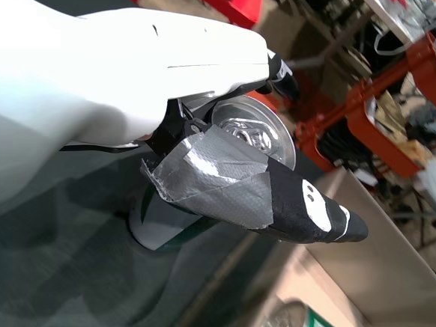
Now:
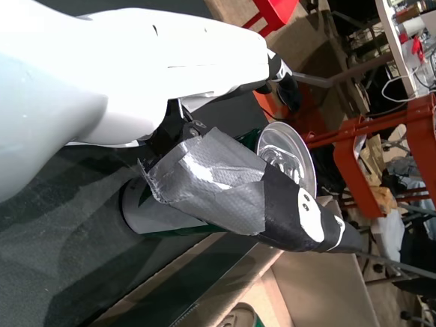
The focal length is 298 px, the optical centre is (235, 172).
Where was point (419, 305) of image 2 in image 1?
out of view
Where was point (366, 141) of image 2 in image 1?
[377, 101]
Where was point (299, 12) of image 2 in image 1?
[268, 5]
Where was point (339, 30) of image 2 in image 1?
[314, 6]
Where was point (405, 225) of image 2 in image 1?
out of view
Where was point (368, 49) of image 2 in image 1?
[349, 13]
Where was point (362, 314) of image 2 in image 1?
[419, 274]
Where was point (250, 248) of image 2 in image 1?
[277, 243]
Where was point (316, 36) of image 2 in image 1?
[293, 21]
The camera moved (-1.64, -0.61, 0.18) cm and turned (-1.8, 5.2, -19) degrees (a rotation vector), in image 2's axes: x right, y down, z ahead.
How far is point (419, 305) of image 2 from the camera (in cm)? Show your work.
Same point in image 1: out of view, so can't triangulate
Depth ≈ 291.9 cm
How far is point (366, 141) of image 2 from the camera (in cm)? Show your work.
Same point in image 1: (377, 101)
Lens distortion: small
With the camera's turn undone = (377, 101) rotated by (1.8, -5.2, 19) degrees = (362, 138)
Disparity in x = 362 - 366 = -4 px, too small to triangulate
Depth ≈ 134.5 cm
